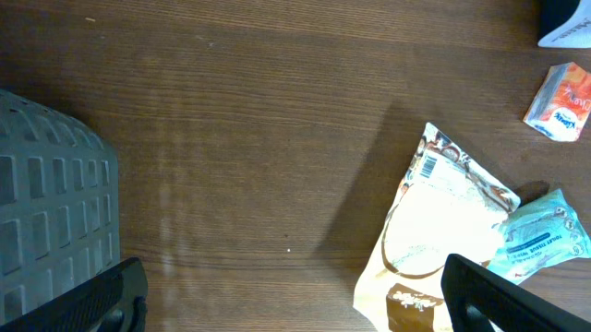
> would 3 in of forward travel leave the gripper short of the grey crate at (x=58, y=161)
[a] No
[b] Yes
b
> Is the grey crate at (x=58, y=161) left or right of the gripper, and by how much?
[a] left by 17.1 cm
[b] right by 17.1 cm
a
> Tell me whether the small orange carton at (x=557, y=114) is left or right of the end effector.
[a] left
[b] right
b
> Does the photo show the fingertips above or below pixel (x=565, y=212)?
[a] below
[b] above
a
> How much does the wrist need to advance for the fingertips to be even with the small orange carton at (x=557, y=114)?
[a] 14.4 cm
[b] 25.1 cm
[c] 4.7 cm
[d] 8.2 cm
b
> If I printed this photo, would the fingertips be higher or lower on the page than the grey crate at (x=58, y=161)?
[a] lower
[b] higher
a
